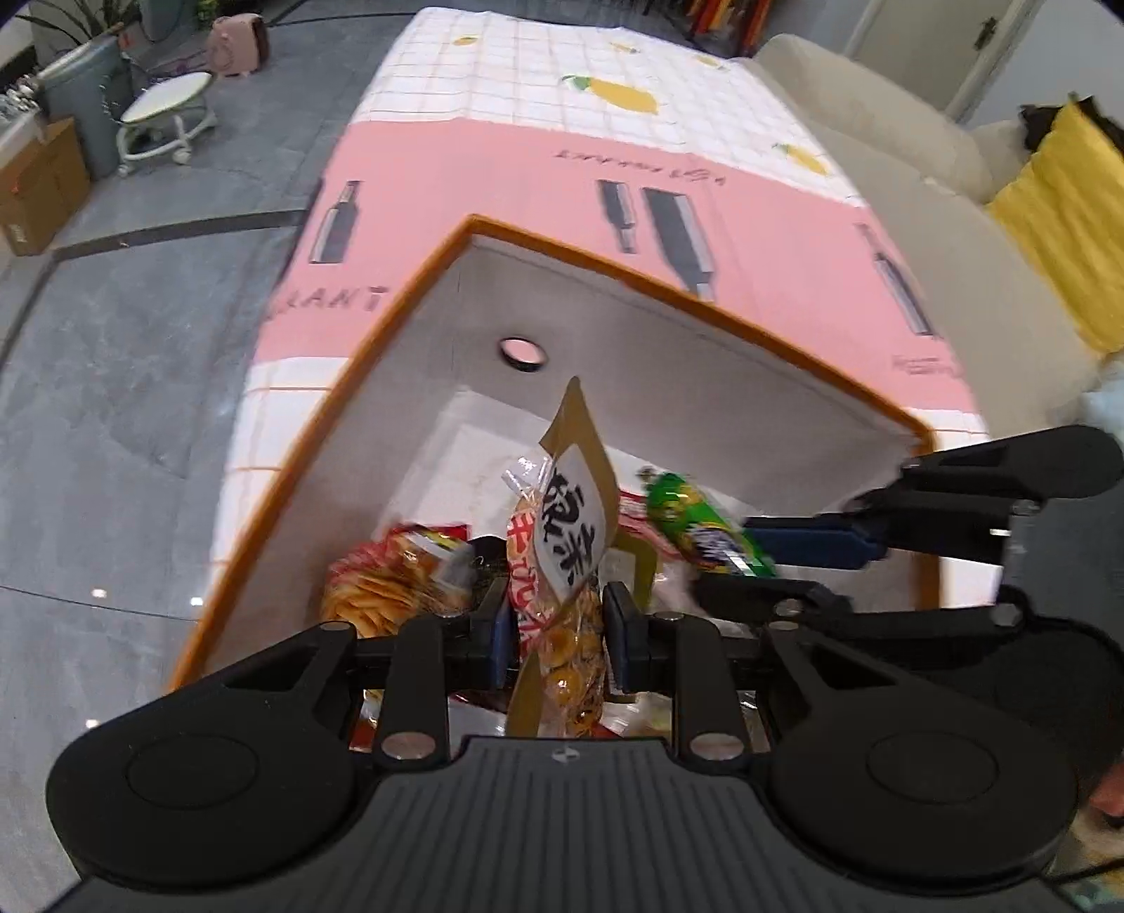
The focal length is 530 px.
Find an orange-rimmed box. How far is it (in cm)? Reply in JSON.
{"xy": [485, 226], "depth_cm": 18.1}
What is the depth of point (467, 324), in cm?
22.4
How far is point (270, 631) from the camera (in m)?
0.136
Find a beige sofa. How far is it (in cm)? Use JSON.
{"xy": [913, 154], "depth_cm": 71.2}
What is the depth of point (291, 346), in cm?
26.7
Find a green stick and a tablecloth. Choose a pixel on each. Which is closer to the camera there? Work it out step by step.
Green stick: pixel (695, 523), depth ≈ 17.5 cm
Tablecloth: pixel (562, 175), depth ≈ 39.0 cm
Depths: 17.5 < 39.0
Answer: green stick
